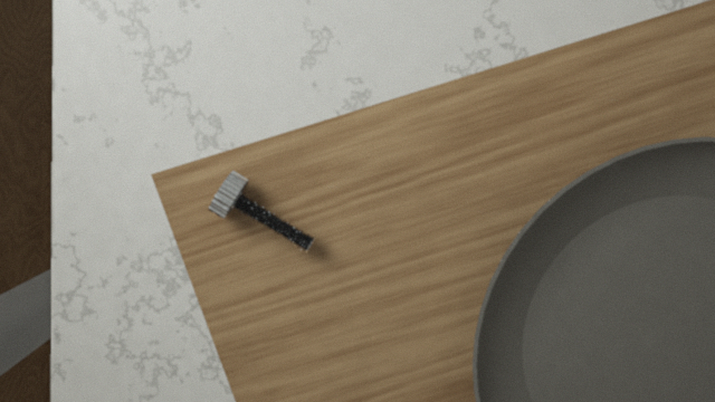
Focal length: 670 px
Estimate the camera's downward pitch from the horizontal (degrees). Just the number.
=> 83
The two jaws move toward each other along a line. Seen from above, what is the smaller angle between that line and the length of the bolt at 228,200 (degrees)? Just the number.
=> 32
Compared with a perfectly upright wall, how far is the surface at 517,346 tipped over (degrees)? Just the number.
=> 69
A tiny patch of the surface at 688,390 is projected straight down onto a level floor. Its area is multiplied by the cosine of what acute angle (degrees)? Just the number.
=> 0
